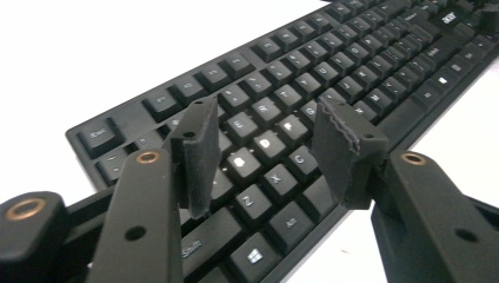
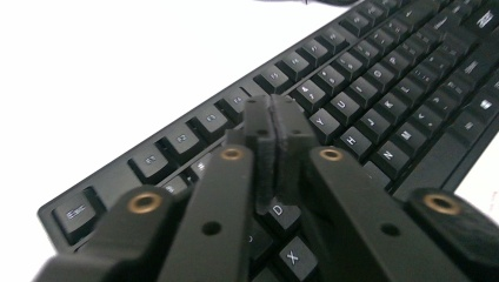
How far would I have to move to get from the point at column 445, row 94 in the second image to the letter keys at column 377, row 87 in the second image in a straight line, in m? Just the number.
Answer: 0.044
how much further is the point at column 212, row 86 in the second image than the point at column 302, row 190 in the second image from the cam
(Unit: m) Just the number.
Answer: 0.091
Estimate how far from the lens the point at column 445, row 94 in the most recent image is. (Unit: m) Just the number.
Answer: 0.159
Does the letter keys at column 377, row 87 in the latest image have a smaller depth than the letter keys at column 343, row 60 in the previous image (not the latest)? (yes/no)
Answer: Yes
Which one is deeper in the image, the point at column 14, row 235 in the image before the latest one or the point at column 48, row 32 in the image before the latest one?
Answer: point at column 48, row 32 in the image before the latest one
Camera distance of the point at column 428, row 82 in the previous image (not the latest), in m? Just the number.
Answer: 0.188
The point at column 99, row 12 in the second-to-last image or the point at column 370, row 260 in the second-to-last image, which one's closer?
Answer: point at column 370, row 260 in the second-to-last image
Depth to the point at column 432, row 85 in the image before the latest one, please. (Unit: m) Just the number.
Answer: 0.187
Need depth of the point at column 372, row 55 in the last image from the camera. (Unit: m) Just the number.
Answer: 0.167
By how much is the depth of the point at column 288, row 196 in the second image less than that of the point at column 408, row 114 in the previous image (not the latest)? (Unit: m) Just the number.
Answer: 0.082
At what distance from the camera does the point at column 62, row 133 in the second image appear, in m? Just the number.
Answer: 0.148
